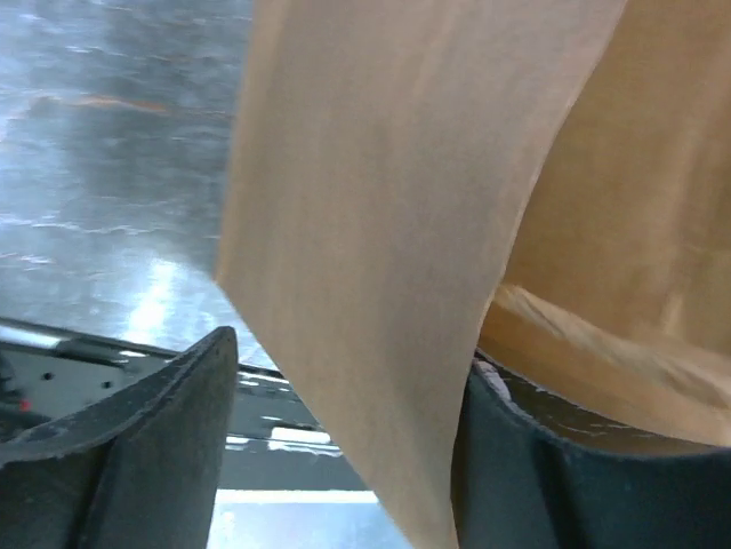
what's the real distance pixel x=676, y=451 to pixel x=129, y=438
76 mm.
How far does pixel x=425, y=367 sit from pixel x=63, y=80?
296 mm.
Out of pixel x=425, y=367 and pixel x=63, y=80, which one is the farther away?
Pixel x=63, y=80.
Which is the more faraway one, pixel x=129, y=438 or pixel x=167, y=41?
Pixel x=167, y=41.
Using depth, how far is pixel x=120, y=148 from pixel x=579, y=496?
339 mm.
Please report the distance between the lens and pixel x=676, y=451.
64 mm.
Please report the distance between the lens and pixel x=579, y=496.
62 mm.
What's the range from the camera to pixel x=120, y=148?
319 mm.
